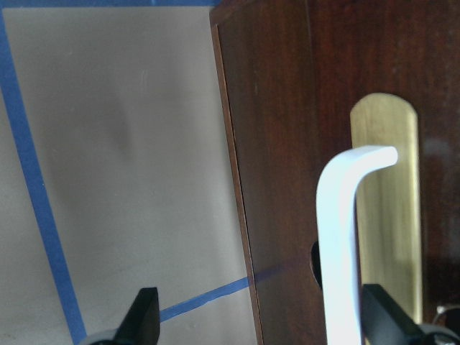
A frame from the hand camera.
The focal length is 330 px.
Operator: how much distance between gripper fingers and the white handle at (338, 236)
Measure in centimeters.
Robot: approximately 5cm
